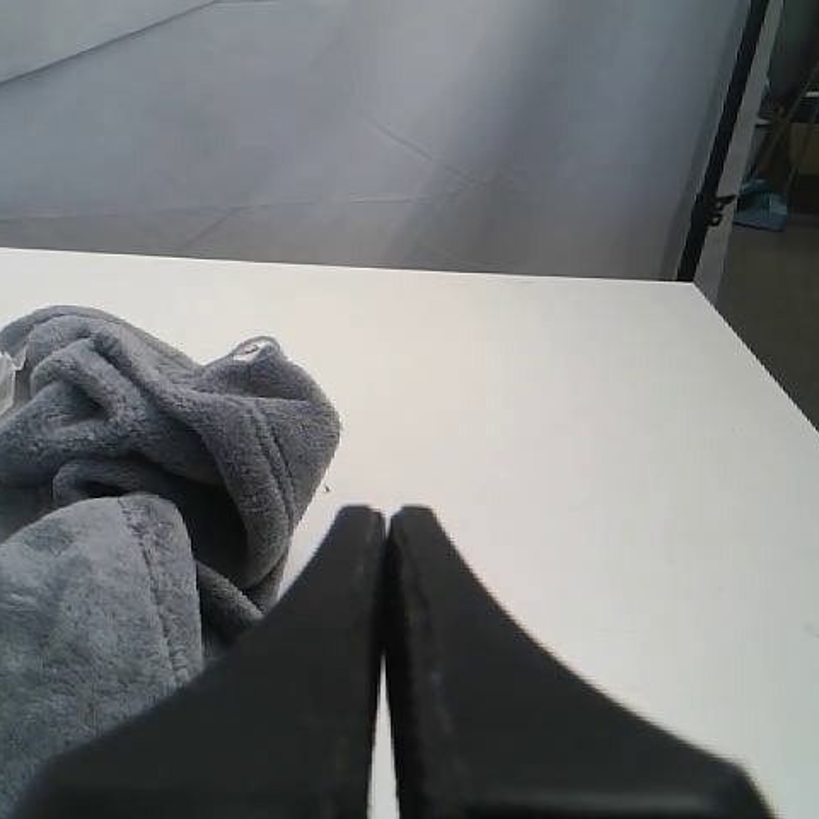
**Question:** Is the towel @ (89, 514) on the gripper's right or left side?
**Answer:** left

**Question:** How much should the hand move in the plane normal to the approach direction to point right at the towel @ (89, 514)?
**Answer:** 7.8 cm to the left / 4.2 cm down.

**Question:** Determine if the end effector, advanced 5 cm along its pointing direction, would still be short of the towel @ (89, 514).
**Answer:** Yep.

